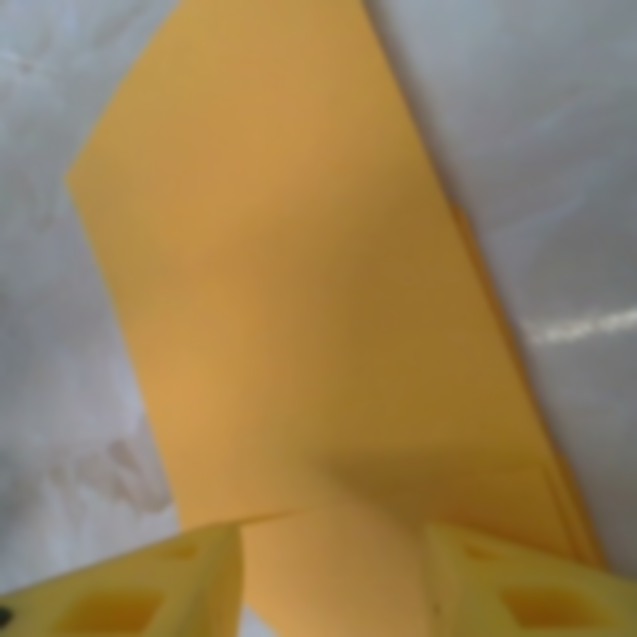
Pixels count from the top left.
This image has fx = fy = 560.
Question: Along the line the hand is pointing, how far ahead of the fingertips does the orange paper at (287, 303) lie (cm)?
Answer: 3.4 centimeters

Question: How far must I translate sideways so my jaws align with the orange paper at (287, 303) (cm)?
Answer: 0.9 centimeters left

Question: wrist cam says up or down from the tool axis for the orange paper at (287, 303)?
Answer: up

